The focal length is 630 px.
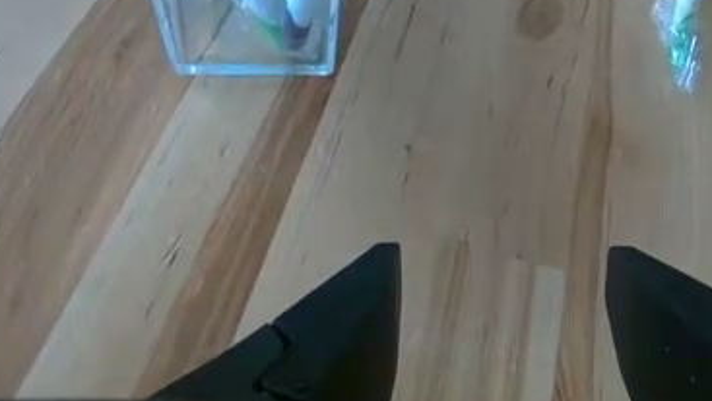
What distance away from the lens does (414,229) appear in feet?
0.636

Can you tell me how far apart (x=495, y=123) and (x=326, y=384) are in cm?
16.5

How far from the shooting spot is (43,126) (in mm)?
204

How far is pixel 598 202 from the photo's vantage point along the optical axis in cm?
20.2

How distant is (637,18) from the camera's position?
0.800 ft

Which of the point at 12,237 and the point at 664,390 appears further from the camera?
the point at 12,237

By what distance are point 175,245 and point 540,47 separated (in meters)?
0.148

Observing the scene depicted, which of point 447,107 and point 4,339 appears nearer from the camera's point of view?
point 4,339

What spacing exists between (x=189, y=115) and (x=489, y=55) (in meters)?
0.108

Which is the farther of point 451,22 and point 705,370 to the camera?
point 451,22

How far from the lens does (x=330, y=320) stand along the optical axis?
0.077m

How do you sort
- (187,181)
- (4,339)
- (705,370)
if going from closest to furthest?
(705,370) < (4,339) < (187,181)

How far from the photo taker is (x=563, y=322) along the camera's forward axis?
18.2 centimetres

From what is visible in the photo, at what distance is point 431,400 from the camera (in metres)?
0.170

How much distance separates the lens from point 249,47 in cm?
22.4

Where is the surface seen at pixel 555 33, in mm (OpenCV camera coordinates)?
(79, -66, 237)

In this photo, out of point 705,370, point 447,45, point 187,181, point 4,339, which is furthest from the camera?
point 447,45

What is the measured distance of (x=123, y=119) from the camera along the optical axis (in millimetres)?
207

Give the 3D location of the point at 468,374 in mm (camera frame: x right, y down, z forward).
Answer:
(31, 48, 174)

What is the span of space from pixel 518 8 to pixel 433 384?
0.495 feet

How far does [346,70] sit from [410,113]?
28 millimetres

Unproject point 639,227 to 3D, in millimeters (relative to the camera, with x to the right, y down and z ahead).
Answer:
(94, 9, 198)
